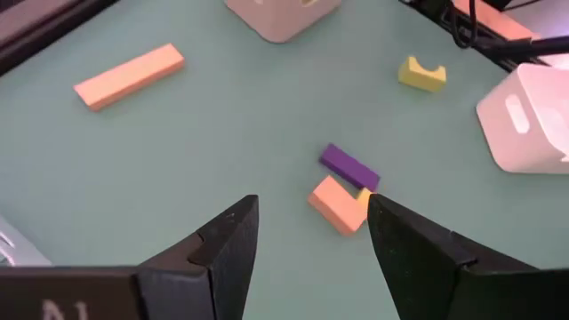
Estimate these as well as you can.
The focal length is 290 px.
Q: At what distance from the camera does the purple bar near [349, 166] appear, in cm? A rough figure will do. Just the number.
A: 35
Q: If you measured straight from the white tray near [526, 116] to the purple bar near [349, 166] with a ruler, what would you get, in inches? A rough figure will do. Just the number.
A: 10
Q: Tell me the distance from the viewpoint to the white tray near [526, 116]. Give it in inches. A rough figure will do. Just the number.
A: 15
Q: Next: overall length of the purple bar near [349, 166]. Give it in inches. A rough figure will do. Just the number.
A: 3
